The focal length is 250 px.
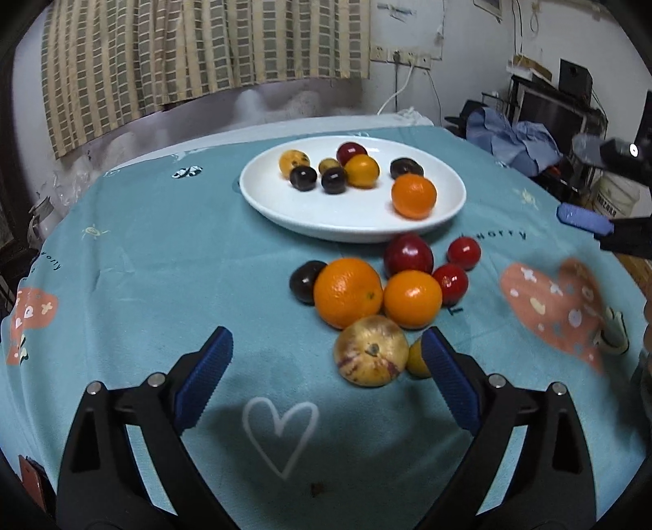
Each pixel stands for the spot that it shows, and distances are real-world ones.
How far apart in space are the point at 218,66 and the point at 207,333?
92.2 centimetres

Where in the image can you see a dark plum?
(306, 281)

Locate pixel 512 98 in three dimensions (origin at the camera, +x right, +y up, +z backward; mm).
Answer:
(1102, 942, -926)

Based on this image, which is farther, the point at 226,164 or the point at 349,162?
the point at 226,164

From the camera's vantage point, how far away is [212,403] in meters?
0.121

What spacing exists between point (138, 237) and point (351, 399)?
278mm

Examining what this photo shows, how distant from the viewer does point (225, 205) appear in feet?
0.891

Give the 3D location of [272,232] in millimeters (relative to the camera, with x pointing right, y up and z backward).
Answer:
(-50, 24, -233)

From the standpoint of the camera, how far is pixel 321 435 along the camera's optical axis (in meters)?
0.110

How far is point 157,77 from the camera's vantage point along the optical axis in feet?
1.747

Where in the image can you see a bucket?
(615, 196)

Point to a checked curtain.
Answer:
[183, 53]

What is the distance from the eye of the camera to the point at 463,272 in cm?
16.0

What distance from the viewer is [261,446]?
10.4 cm

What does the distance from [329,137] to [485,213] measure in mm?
253

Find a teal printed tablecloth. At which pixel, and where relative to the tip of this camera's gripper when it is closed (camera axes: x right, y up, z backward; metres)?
[163, 265], offset (-0.153, 0.028, -0.071)

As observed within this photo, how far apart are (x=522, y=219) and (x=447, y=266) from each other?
180 millimetres

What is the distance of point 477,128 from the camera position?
0.860 metres

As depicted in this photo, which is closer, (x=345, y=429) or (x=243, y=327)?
(x=345, y=429)

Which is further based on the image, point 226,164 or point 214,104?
point 214,104

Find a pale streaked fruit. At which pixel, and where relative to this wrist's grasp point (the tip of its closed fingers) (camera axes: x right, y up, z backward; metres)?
(371, 357), offset (0.024, -0.016, 0.011)

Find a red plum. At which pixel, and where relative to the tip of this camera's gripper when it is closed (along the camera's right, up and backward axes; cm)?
[351, 152], offset (3.2, 16.9, -16.6)

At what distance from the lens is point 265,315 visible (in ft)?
0.550
